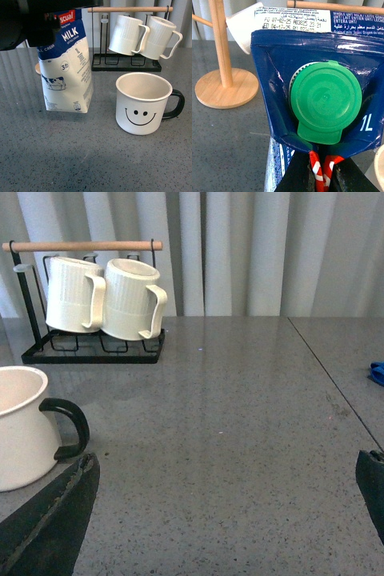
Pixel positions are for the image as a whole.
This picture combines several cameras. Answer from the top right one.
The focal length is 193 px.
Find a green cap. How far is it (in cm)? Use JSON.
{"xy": [325, 99], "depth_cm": 7.7}
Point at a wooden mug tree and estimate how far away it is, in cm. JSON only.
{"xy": [225, 74], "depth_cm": 37.6}
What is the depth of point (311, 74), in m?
0.078
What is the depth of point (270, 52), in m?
0.085
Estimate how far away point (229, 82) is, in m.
0.391
